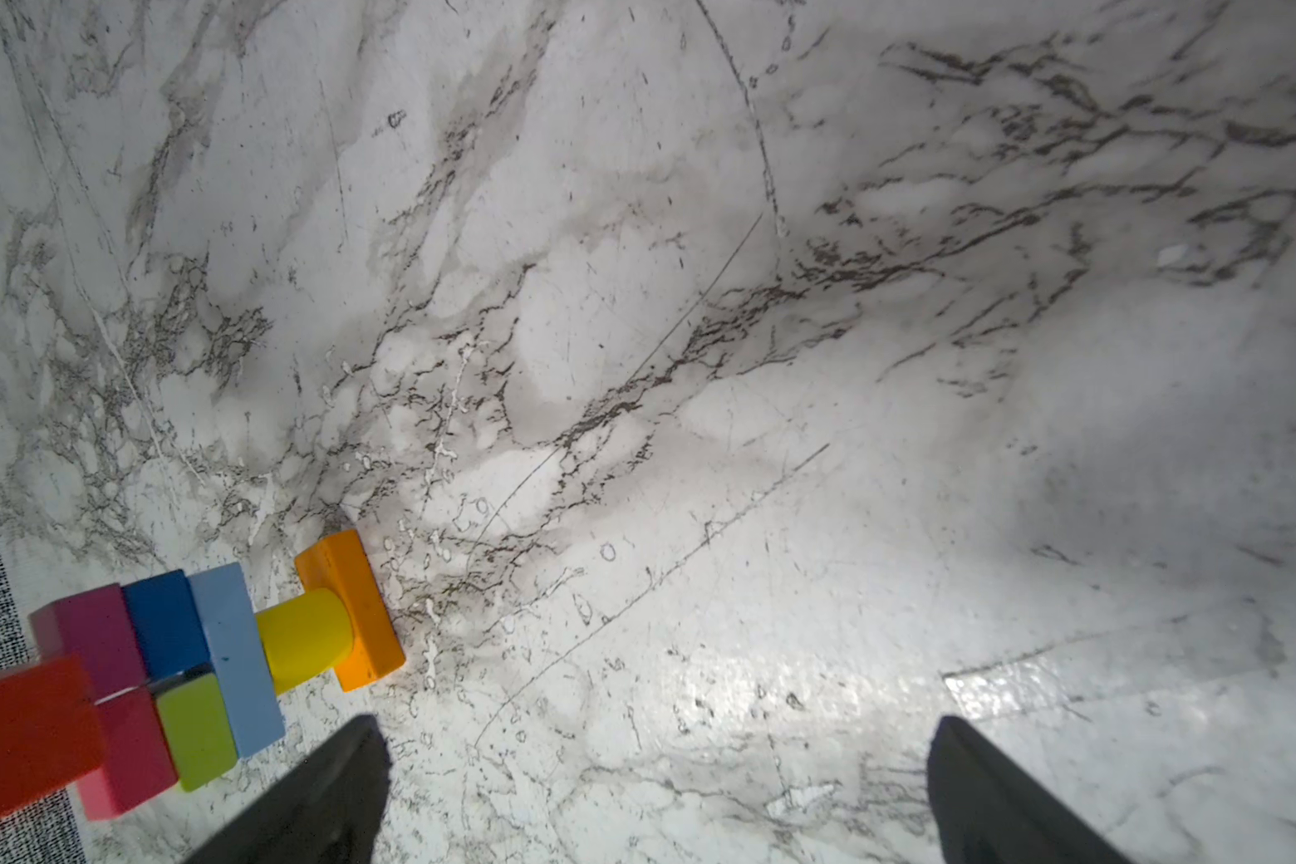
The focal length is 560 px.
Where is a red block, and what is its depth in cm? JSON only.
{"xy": [137, 772], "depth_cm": 16.3}
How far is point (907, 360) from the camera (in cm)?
12.4
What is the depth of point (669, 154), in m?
0.144
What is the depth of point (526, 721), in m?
0.202
